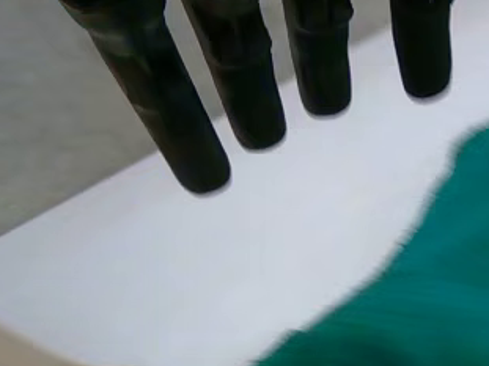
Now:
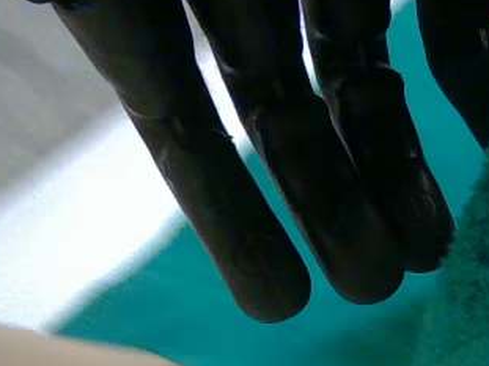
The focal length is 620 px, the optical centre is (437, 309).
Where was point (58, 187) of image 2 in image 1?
[139, 191]
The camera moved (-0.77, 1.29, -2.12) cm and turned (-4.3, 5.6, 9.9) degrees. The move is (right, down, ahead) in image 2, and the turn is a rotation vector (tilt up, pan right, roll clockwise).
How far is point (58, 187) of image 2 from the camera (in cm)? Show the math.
Match in image 1: (139, 191)
Lens distortion: small
Without the rotation = (139, 191) rotated by (4.3, -5.6, -9.9) degrees = (34, 197)
Shift in x = 34 - 58 = -24 px
Pixels from centre = 34 - 437 = -403 px
Depth = (focal length * move right - pixels from centre * move ahead) / shift = (620 * (-0.77) - (-403) * (-2.12)) / (-24) = (-477.4 - 854.36) / (-24) = -1331.76 / (-24) = 55.5 cm
